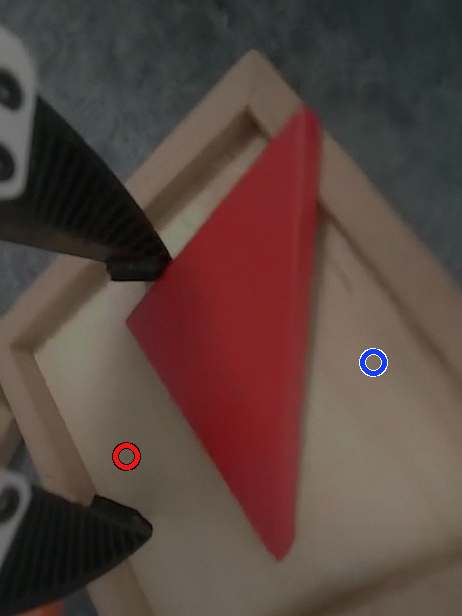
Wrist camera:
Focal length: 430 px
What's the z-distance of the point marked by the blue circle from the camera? 9.8 centimeters
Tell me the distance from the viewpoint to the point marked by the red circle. 12.7 centimeters
